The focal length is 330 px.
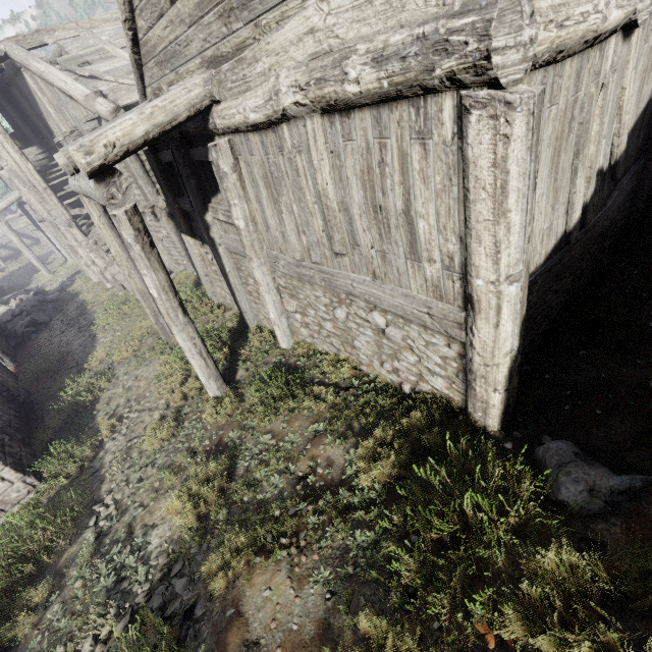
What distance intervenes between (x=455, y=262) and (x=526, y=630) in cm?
299

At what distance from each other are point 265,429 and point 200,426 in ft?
6.05

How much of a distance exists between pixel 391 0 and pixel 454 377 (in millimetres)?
3835

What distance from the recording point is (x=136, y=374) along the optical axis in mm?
10398

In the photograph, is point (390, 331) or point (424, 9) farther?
point (390, 331)

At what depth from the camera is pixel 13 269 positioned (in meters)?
33.9

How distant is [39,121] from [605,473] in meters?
22.1

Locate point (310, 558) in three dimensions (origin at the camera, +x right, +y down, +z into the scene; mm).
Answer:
(-178, 2628, 3680)

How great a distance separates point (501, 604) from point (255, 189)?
622 cm

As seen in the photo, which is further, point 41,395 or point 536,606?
point 41,395

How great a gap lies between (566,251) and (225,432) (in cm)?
632

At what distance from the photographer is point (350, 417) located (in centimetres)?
536

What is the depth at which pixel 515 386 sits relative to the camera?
3887mm

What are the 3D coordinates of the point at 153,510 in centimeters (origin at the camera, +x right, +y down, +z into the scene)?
(-293, 313, 552)

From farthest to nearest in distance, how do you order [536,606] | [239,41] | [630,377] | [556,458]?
[239,41]
[630,377]
[556,458]
[536,606]

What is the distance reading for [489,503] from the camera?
305 centimetres

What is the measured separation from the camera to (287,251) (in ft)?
19.6

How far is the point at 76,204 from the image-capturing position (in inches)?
710

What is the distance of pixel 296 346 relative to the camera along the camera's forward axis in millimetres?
7559

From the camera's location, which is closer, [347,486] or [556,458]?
[556,458]

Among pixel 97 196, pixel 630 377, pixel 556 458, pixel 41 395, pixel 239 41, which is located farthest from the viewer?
pixel 41 395

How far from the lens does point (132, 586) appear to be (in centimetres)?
448

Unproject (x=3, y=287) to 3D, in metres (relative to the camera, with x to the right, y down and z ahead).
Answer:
(-27.94, -3.31, 28.25)
